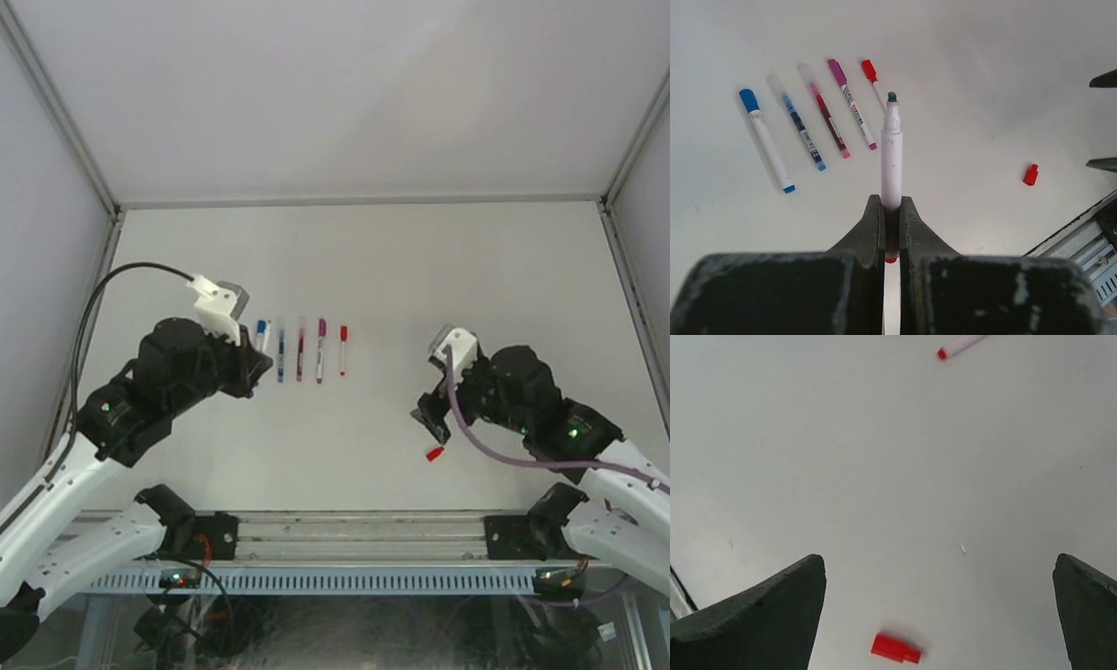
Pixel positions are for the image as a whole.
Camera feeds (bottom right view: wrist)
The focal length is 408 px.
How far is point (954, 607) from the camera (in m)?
0.293
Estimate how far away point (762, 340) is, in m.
0.325
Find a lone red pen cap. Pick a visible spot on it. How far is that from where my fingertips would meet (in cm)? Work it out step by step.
Where the fingertips would meet: pixel (939, 561), depth ≈ 14.9 cm
Lone red pen cap: pixel (895, 648), depth ≈ 27.6 cm
Forward = object depth - fingertip depth = 27.6 - 14.9 = 12.7 cm
Right of the fingertips ≈ -3.1 cm
Down from the fingertips ≈ 7.3 cm
Total distance = √(forward² + right² + down²) = √(12.7² + (-3.1)² + 7.3²) = 15.0 cm
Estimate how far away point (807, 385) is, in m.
0.320
